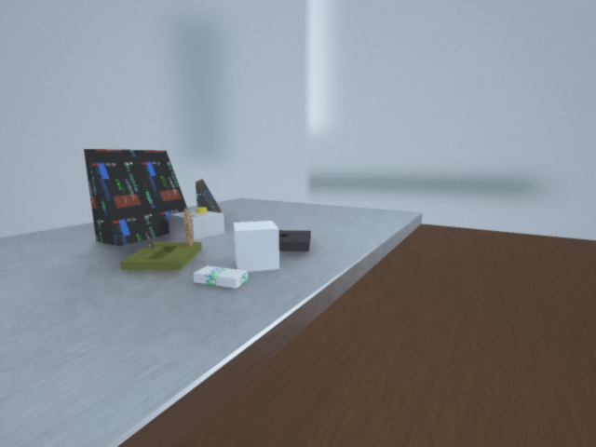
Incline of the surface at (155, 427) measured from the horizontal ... 90°
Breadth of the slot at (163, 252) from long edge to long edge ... 2 cm
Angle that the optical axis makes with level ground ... 12°
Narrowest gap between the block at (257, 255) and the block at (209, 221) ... 14 cm
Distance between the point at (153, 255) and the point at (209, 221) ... 15 cm
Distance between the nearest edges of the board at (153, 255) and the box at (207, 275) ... 4 cm
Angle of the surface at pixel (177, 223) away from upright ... 0°
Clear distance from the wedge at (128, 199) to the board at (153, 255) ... 6 cm
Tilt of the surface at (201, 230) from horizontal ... 90°
